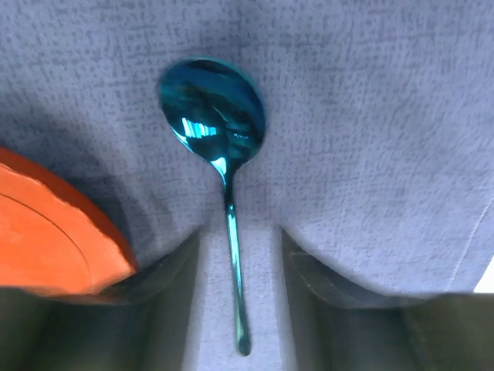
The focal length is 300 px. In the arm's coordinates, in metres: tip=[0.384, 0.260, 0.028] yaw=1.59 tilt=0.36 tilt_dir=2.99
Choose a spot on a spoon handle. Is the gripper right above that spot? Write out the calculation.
Spoon handle: at (231, 232)
Going straight down, the gripper lands at: (239, 224)
Gap right in the image ≈ -0.004 m
Gap up in the image ≈ -0.005 m
Image right, in the arm's axes = (cos(yaw), sin(yaw)) = (cos(1.59), sin(1.59)) = (-0.019, 1.000)
Image up, in the arm's axes = (-sin(yaw), cos(yaw)) = (-1.000, -0.019)
Move = gap right × image right + gap up × image up = -0.004 × (-0.019, 1.000) + (-0.005) × (-1.000, -0.019) = (0.005, -0.004) m
Target = tip + move = (0.384, 0.260) + (0.005, -0.004) = (0.389, 0.256) m
Distance to move = √(0.005² + (-0.004)²) = 0.006 m
Lined up (within 0.02 m)? 0.006 < 0.02, so yes
